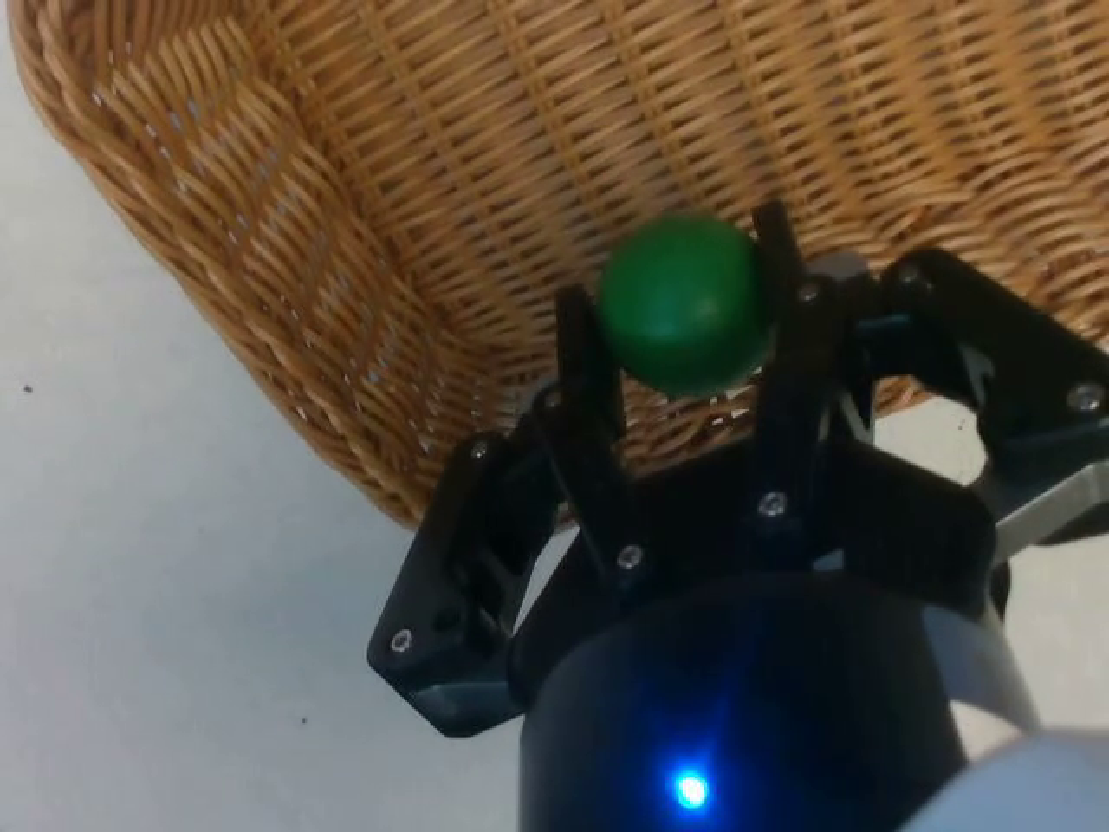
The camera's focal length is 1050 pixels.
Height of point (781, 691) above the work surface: 21 cm
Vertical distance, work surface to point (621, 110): 2 cm
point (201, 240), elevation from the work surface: 7 cm
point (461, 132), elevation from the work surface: 2 cm
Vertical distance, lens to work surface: 29 cm
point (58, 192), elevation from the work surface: 0 cm
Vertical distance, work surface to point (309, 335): 6 cm
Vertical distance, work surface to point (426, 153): 2 cm
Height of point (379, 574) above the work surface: 0 cm
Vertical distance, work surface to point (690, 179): 2 cm
